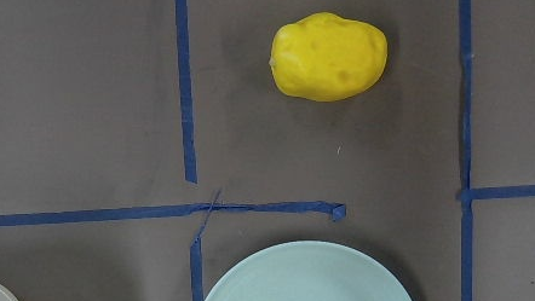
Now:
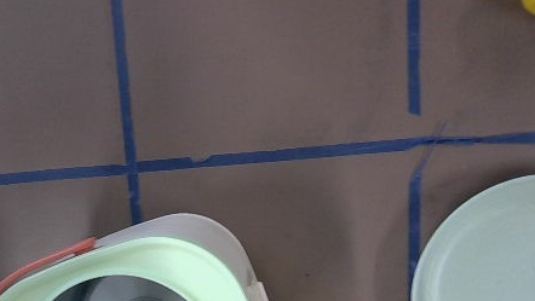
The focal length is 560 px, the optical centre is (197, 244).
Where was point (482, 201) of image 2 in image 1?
[252, 265]
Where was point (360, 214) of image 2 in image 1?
[145, 276]
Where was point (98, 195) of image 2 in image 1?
out of view
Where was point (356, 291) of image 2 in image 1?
out of view
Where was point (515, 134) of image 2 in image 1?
[283, 203]
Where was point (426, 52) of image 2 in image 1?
[199, 125]
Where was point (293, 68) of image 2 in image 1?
[77, 134]
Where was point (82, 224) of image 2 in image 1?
out of view
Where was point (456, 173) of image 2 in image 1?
[233, 238]
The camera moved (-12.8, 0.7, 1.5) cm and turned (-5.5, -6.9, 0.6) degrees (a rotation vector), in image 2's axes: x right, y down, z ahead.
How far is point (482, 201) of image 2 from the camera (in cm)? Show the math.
Same point in image 1: (252, 265)
Lens distortion: small
Corrected for the turn = (252, 265) rotated by (5.5, 6.9, -0.6) degrees = (321, 210)
Parallax in x = 321 - 482 = -161 px
Pixels from centre = 321 - 197 = 124 px
Depth = (focal length * move right - pixels from centre * move ahead) / parallax = (560 * (-12.8) - 124 * 1.5) / (-161) = (-7168 - 186) / (-161) = -7354 / (-161) = 45.7 cm
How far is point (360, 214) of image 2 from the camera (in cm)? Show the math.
Same point in image 1: (145, 276)
Lens distortion: small
Corrected for the turn = (145, 276) rotated by (5.5, 6.9, -0.6) degrees = (213, 222)
Parallax in x = 213 - 360 = -147 px
Pixels from centre = 213 - 197 = 16 px
Depth = (focal length * move right - pixels from centre * move ahead) / parallax = (560 * (-12.8) - 16 * 1.5) / (-147) = (-7168 - 24) / (-147) = -7192 / (-147) = 48.9 cm
